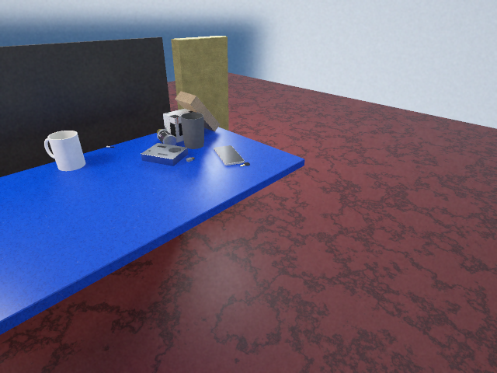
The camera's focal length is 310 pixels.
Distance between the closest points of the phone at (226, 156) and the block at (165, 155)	10.2 cm
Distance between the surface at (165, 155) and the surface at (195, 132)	15.1 cm
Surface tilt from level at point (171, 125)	90 deg
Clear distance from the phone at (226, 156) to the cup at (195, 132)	5.3 cm
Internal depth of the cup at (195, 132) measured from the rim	11.7 cm
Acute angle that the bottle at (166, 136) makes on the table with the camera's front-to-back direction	33 deg
